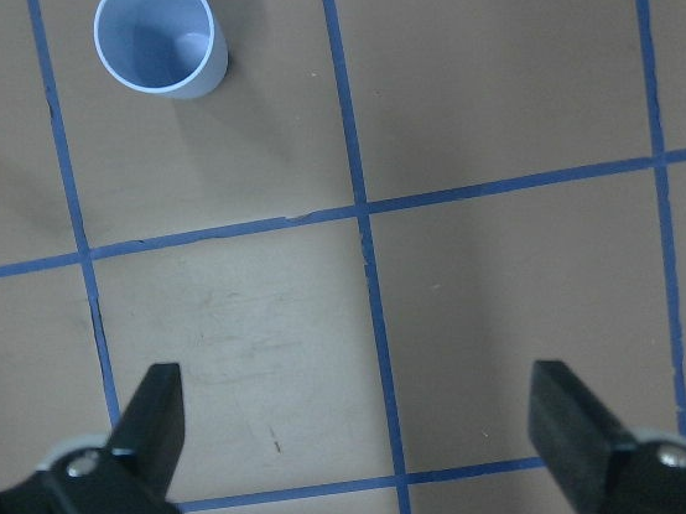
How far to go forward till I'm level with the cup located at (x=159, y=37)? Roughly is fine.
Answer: 13 in
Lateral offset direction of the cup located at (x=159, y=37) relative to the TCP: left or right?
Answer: left
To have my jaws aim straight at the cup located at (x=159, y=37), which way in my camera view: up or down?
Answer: up
